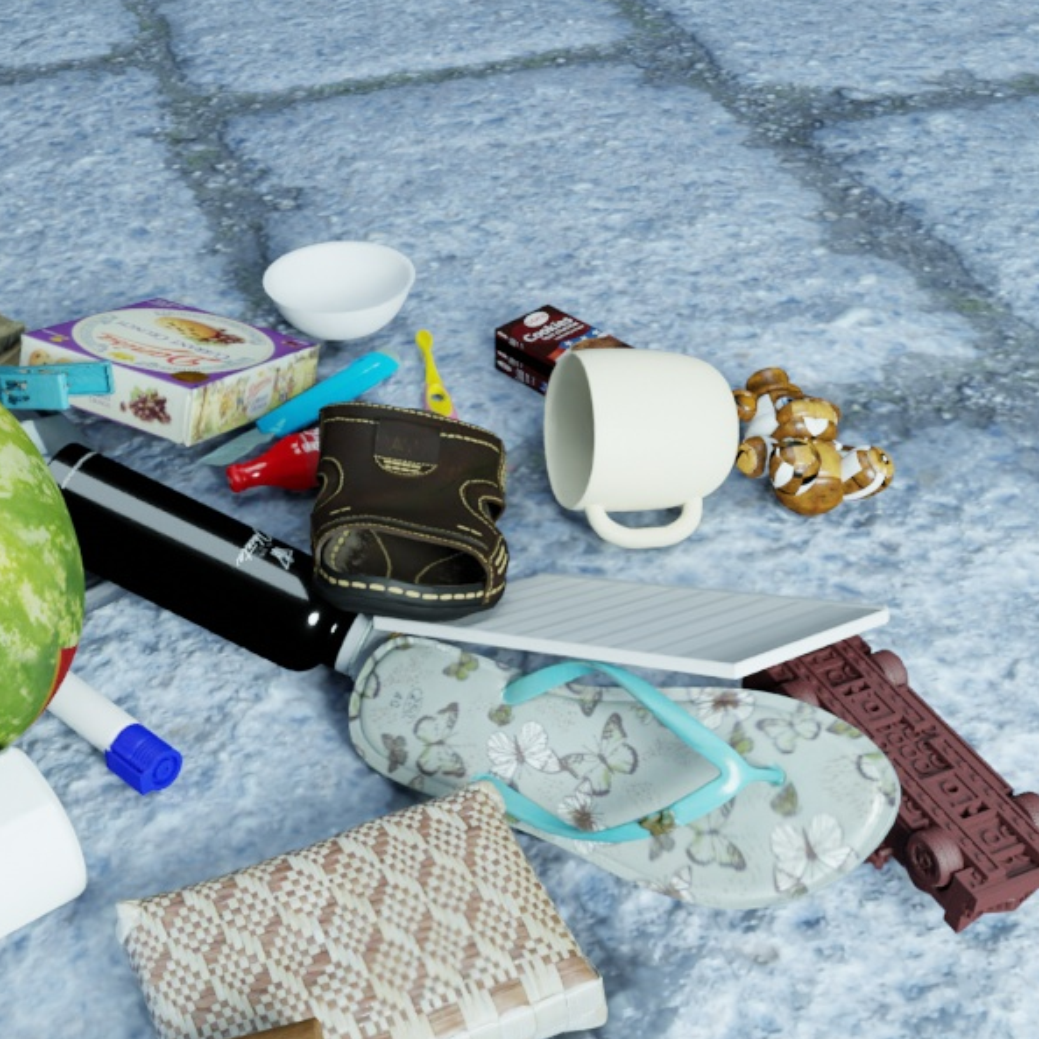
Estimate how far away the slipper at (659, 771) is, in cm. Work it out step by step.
Edges: (347, 729), (894, 822)
Physical span across the line of sight ≈ 25.5 cm
Span in pixels = √((894 − 347)² + (822 − 729)²) = 555 px
Focal length ≈ 1610 px
Distance = focal length × physical span / span in pixels = 1610 × 25.5 / 555 = 74.0 cm
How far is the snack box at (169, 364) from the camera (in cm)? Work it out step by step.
Edges: (24, 332), (282, 403)
Physical span across the line of sight ≈ 18.0 cm
Span in pixels = √((282 − 24)² + (403 − 332)²) = 268 px
Distance = focal length × physical span / span in pixels = 1610 × 18.0 / 268 = 108.1 cm
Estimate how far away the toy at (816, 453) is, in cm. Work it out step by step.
Edges: (735, 390), (871, 496)
Physical span across the line of sight ≈ 10.5 cm
Span in pixels = √((871 − 735)² + (496 − 390)²) = 172 px
Distance = focal length × physical span / span in pixels = 1610 × 10.5 / 172 = 98.3 cm
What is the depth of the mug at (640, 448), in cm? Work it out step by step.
Edges: (640, 349), (640, 548)
Physical span across the line of sight ≈ 11.9 cm
Span in pixels = 548 − 349 = 199 px
Distance = focal length × physical span / span in pixels = 1610 × 11.9 / 199 = 96.3 cm
